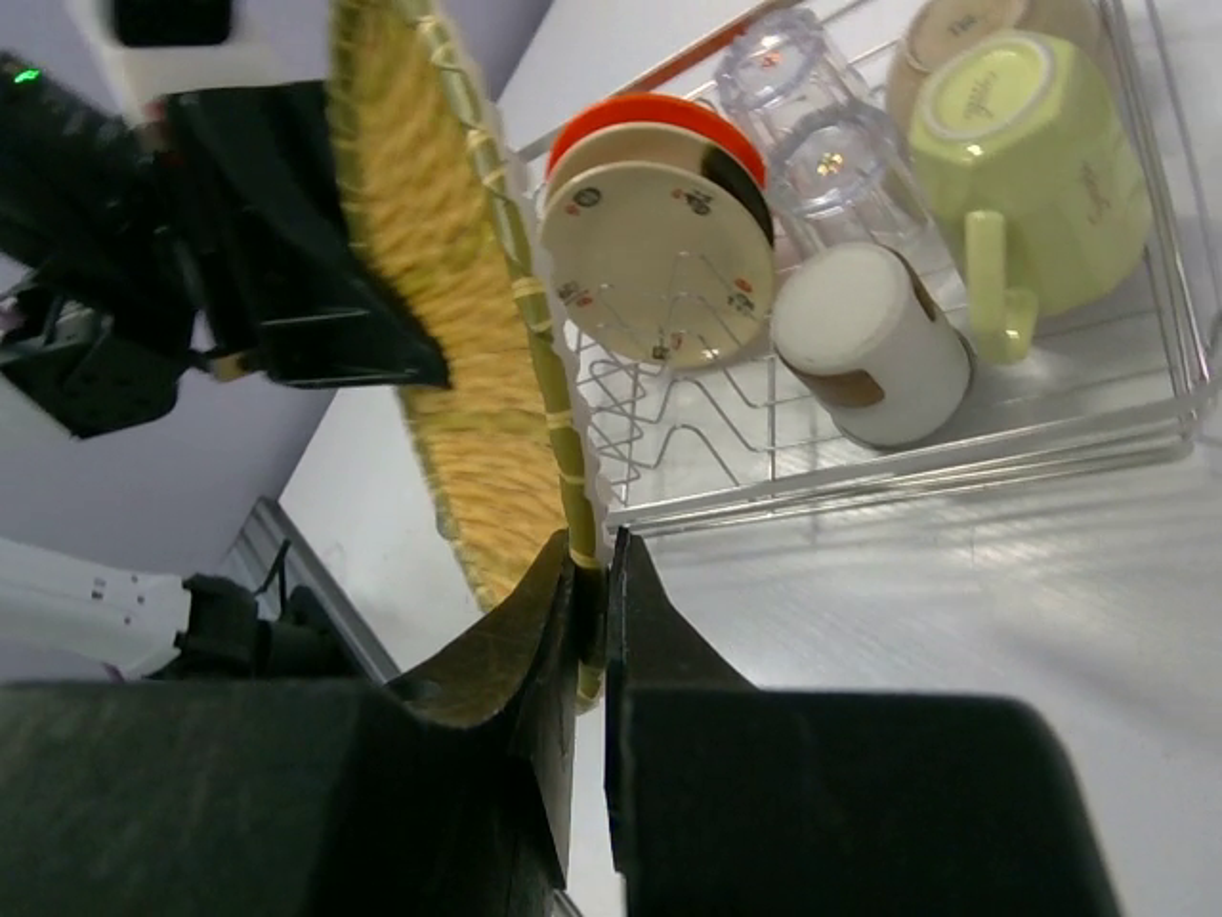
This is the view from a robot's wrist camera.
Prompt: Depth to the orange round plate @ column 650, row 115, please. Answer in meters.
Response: 0.430 m

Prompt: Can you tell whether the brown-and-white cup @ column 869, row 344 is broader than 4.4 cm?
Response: yes

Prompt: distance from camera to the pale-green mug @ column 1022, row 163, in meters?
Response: 0.286 m

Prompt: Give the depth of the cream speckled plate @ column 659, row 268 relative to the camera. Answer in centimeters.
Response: 47.9 cm

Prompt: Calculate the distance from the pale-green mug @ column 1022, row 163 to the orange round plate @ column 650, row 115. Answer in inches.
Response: 8.5 in

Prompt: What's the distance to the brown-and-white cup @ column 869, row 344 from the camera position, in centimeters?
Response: 31.6 cm

